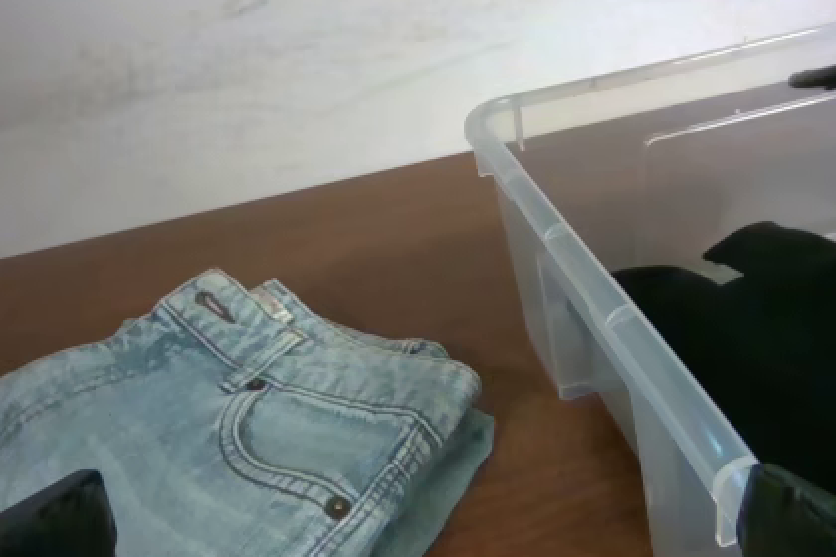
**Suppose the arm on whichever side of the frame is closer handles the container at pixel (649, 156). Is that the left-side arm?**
No

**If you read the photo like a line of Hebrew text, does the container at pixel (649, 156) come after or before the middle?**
Before

